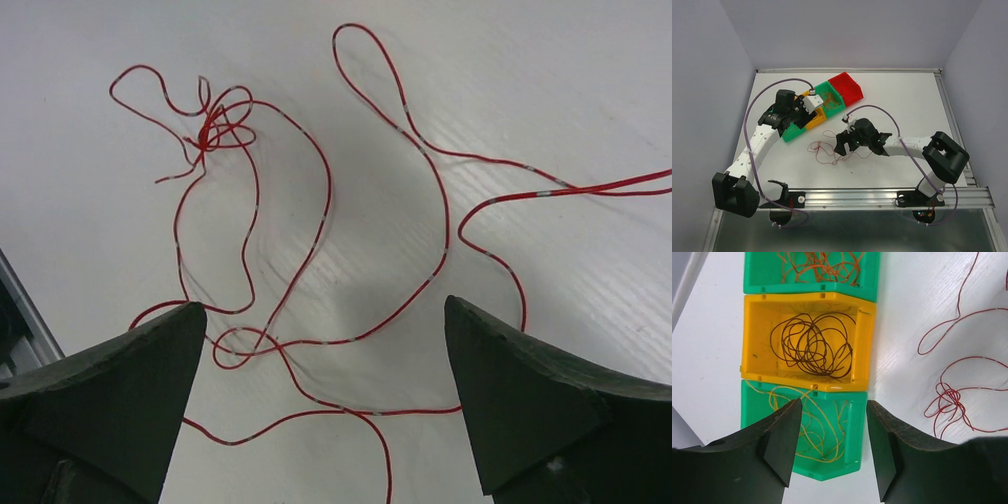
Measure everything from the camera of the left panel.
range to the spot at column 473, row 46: 184 mm
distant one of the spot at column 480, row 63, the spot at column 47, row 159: the spot at column 47, row 159
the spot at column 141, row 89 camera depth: 258 mm
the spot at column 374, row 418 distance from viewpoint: 196 mm
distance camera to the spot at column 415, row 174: 192 mm
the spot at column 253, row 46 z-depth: 228 mm
